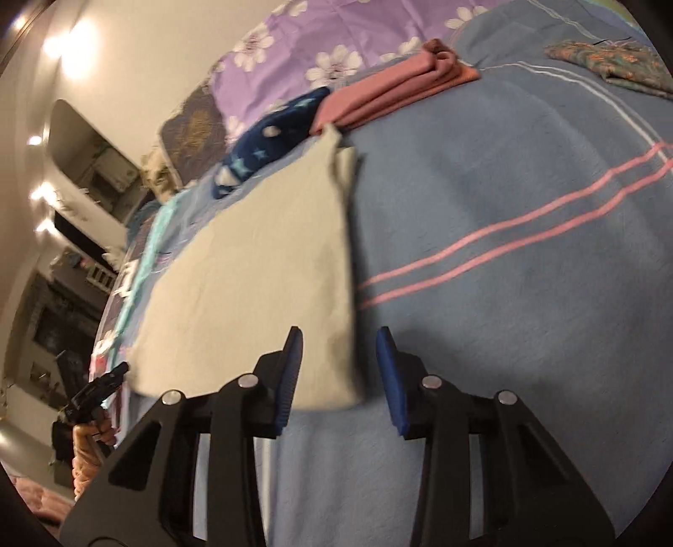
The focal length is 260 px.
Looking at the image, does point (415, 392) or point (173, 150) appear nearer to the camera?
point (415, 392)

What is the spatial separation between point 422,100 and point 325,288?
0.228 metres

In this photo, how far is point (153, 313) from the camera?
1.232ft

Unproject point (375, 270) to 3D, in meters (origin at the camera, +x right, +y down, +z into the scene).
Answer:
(0.023, 0.002, 0.155)

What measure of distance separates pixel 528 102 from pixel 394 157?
0.126 metres

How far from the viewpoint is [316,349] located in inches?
5.53

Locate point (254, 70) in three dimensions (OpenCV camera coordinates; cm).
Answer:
(-36.9, -87.4, 85.6)

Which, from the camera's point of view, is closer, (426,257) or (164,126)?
(426,257)

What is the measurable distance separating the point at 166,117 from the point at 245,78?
0.706 metres

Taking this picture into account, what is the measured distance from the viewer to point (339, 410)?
4.73 inches

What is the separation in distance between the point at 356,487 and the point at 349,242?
15.3cm

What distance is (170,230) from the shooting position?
2.445 ft

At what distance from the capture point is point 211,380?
7.32 inches

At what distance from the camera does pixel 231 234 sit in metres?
0.324

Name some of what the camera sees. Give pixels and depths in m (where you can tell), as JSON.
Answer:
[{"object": "patterned green cloth", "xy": [610, 67]}, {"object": "folded pink garment", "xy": [391, 93], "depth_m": 0.237}]

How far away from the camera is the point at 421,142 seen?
0.186 metres

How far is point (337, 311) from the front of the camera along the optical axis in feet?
0.475

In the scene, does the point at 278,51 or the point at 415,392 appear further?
the point at 278,51
